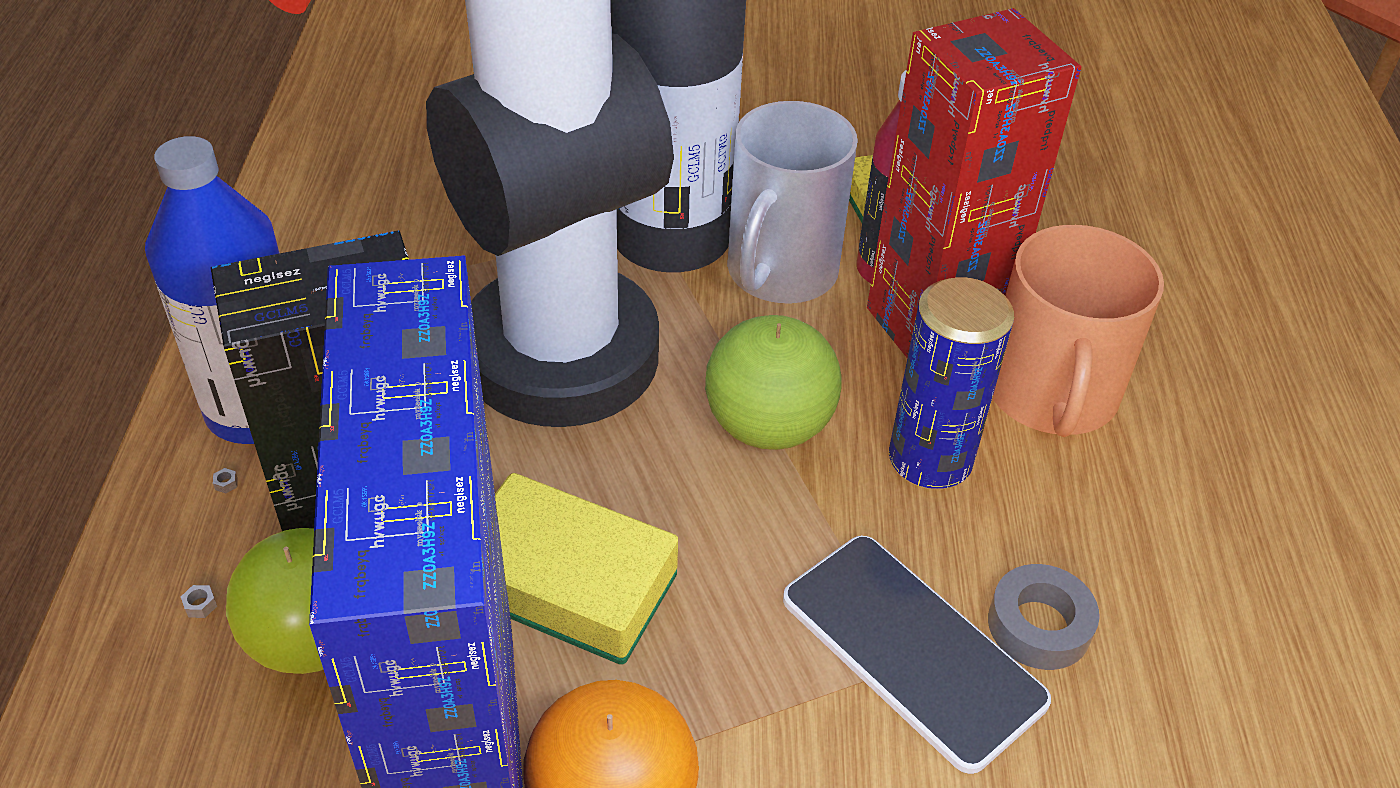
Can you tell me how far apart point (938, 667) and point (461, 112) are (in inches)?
15.49

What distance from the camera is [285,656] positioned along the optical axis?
0.681 metres

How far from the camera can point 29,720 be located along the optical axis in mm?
698

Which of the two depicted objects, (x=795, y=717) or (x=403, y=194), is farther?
(x=403, y=194)

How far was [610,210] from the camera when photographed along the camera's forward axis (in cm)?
77.8

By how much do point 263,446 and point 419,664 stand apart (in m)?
0.292

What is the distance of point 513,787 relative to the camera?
1.779ft

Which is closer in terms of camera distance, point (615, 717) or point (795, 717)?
point (615, 717)

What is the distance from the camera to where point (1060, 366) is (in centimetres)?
81.9

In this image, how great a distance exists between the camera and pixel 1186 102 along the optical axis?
1.125 m

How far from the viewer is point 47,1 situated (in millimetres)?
2466

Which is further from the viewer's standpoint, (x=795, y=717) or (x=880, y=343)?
(x=880, y=343)

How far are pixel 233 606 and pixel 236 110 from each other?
1758 millimetres

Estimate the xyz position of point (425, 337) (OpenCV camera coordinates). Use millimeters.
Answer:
(-105, -22, 509)

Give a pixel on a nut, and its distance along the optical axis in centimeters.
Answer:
[223, 476], 81.0 centimeters

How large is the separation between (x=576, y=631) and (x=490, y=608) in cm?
25.6

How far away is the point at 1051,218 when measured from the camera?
101.2 centimetres

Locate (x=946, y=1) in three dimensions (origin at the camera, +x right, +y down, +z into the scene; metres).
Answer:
(0.226, -0.360, 1.225)
